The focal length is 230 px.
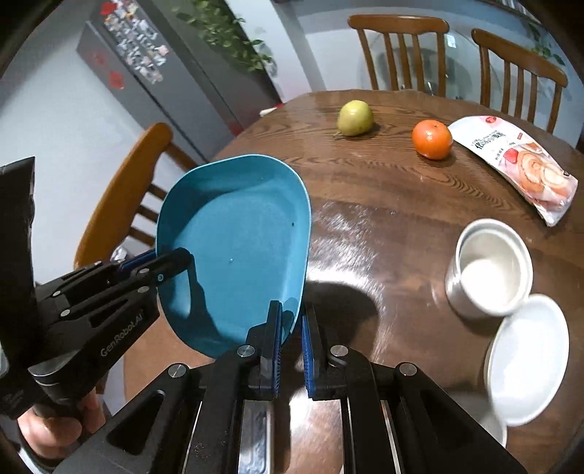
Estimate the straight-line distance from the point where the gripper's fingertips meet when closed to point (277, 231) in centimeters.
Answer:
5.3

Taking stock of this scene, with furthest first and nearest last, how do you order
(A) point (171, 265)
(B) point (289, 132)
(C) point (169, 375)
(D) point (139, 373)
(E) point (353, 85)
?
(E) point (353, 85), (B) point (289, 132), (D) point (139, 373), (A) point (171, 265), (C) point (169, 375)

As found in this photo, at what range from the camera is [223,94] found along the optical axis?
900 millimetres

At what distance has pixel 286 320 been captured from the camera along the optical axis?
0.13 metres

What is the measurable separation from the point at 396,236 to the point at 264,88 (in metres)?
1.32

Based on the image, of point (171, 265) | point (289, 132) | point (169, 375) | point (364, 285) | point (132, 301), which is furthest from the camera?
point (289, 132)

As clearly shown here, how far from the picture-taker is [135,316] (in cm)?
8.6

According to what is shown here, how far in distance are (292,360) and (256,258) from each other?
0.13m

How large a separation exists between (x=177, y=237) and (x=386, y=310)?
0.20 m

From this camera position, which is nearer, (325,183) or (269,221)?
(269,221)

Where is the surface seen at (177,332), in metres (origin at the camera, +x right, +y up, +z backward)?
(-0.083, -0.060, -0.142)

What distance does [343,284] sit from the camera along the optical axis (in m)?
0.23

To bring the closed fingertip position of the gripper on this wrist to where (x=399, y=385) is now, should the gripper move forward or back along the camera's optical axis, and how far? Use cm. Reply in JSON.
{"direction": "back", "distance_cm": 7.0}

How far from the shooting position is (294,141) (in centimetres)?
38.1

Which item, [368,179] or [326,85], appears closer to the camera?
[368,179]

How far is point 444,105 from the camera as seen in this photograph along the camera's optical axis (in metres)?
0.29

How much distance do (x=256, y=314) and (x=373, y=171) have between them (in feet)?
0.82

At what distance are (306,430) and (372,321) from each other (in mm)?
134

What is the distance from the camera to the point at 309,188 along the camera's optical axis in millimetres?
314

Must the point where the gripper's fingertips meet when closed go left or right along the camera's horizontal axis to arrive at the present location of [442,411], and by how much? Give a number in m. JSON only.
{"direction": "right", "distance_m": 0.047}

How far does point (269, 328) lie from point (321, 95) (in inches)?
21.09

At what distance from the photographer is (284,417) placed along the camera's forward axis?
18.8 centimetres

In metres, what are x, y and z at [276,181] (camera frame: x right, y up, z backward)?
(-0.010, 0.047, -0.149)

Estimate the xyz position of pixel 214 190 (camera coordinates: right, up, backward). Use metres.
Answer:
(-0.060, 0.047, -0.165)

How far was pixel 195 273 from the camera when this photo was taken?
15.9 centimetres

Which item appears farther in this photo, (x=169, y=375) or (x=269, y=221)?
(x=269, y=221)

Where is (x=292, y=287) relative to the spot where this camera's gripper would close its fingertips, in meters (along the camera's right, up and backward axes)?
(0.001, 0.014, -0.004)
